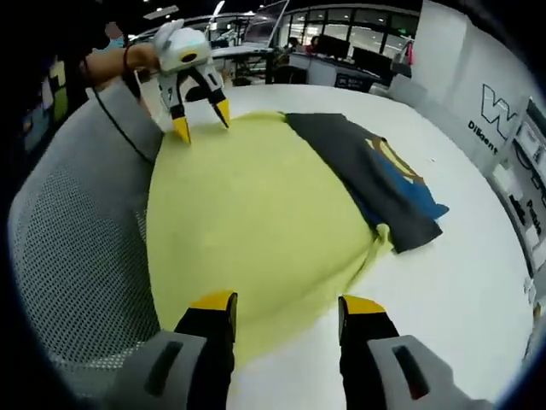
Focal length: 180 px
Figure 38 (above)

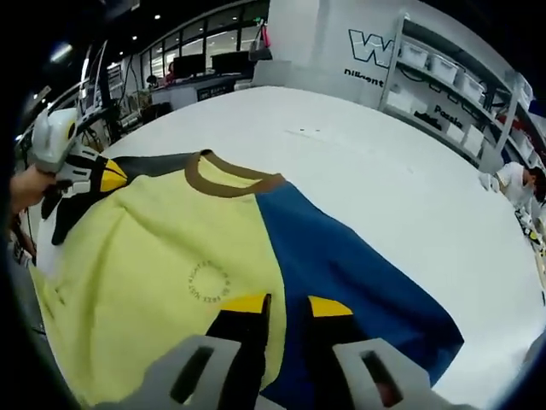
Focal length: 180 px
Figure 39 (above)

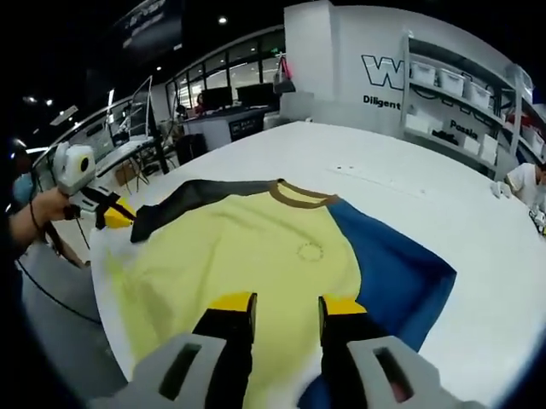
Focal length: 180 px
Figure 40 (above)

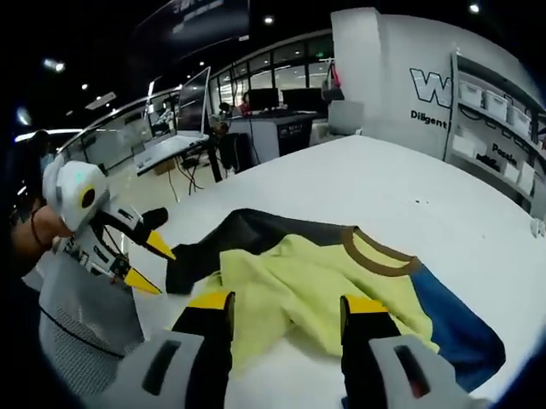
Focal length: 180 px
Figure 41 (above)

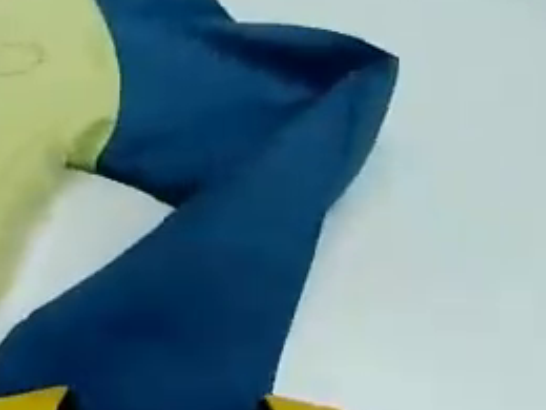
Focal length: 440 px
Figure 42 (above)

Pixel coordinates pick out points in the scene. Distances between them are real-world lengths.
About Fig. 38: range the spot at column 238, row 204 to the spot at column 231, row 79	401 cm.
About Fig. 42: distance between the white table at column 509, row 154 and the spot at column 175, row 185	20 cm.
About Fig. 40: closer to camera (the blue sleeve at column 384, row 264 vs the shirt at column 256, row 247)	The blue sleeve.
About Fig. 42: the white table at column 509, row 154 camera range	25 cm.
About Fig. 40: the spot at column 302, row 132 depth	77 cm.
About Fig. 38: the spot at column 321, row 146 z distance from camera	27 cm.
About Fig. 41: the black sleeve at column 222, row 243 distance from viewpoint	29 cm.
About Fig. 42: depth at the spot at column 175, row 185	17 cm.
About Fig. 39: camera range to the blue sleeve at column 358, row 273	13 cm.
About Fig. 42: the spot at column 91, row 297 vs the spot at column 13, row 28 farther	The spot at column 13, row 28.
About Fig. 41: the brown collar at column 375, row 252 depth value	25 cm.
